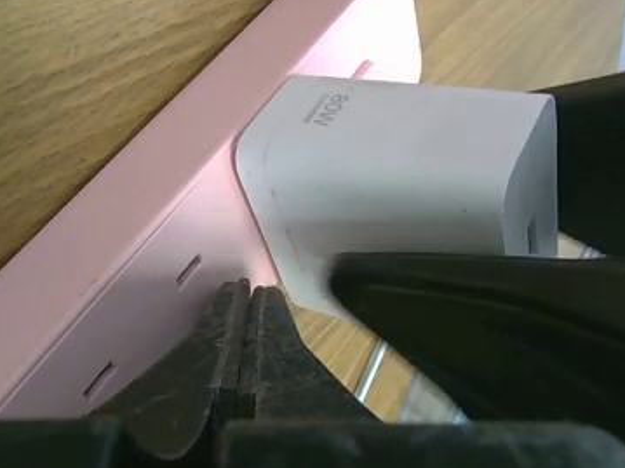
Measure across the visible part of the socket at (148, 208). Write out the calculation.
True span ≈ 3.5 cm
Edges: (106, 166), (222, 282)
Span in pixels = √((222 - 106)² + (282 - 166)²) = 164 px
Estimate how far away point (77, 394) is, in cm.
11.7
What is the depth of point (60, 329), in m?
0.113
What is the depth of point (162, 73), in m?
0.158
